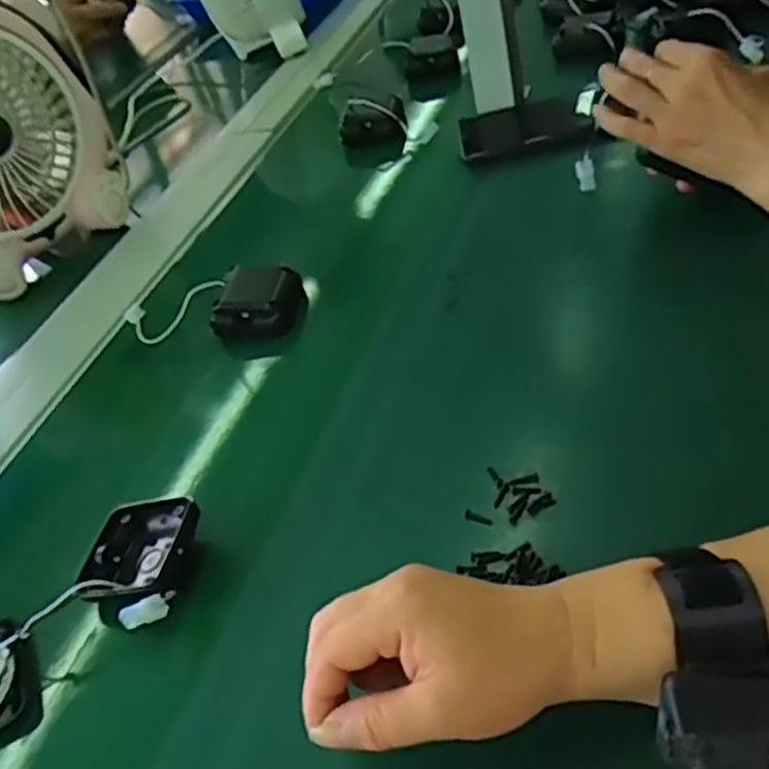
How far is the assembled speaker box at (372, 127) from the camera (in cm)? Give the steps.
Edges: (365, 97), (365, 167)
True size: about 7.6 cm
Apparent size = 167 - 97 = 70 px
Focal length: about 780 px
Distance from the camera = focal length * true size / apparent size = 780 * 7.6 / 70 = 84.7 cm
